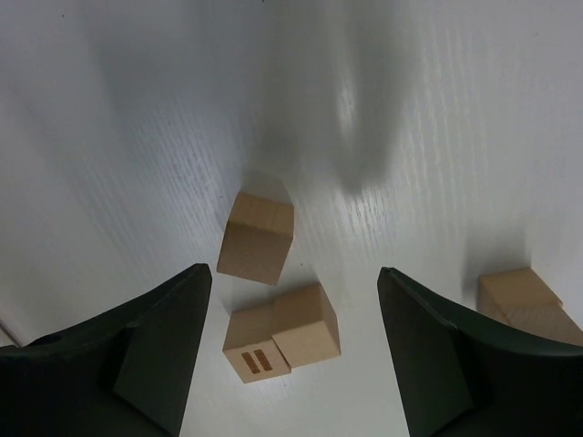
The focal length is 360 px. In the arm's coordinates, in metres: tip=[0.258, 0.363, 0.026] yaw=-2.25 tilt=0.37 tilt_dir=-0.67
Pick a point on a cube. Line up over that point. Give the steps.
Cube: pixel (258, 238)
Going straight down, the gripper lands at: (291, 255)
Gap right in the image ≈ -0.015 m
Gap up in the image ≈ 0.009 m
Image right, in the arm's axes = (cos(yaw), sin(yaw)) = (cos(-2.25), sin(-2.25)) = (-0.628, -0.778)
Image up, in the arm's axes = (-sin(yaw), cos(yaw)) = (0.778, -0.628)
Move = gap right · image right + gap up · image up = -0.015 · (-0.628, -0.778) + 0.009 · (0.778, -0.628) = (0.016, 0.006) m
Target = tip + move = (0.258, 0.363) + (0.016, 0.006) = (0.274, 0.369) m
Distance to move = √(0.016² + 0.006²) = 0.017 m
Already lined up (within 0.02 m)? 0.017 < 0.02, so yes
